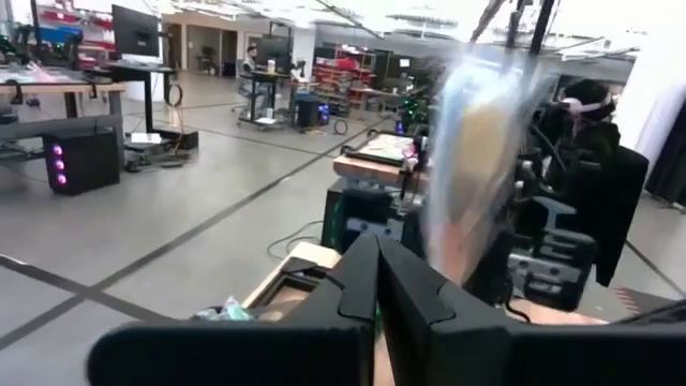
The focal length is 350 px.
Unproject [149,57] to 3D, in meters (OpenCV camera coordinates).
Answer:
(-2.114, -1.496, 3.717)

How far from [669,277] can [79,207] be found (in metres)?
4.77

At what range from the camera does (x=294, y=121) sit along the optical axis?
580.8cm

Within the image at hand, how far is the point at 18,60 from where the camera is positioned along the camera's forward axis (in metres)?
2.80

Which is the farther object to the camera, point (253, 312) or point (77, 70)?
point (77, 70)

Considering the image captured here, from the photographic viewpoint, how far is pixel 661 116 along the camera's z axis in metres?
4.17

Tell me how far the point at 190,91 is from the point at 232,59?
84.7cm

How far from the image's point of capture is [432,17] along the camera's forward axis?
480.2cm

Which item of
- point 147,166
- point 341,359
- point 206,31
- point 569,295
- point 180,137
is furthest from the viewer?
point 206,31

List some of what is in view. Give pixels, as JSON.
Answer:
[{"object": "blurred wrapped toothbrush", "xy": [471, 161]}]

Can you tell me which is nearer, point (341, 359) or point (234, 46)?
point (341, 359)

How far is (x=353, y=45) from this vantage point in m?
5.21

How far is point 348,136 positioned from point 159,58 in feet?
9.31

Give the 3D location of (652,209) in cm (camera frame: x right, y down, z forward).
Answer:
(393.3, 17.6, 439.6)

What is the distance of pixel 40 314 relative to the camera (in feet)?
5.36

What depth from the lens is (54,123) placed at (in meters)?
2.82

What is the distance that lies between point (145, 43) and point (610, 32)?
5.42 meters

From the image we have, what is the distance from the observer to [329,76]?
17.793 ft
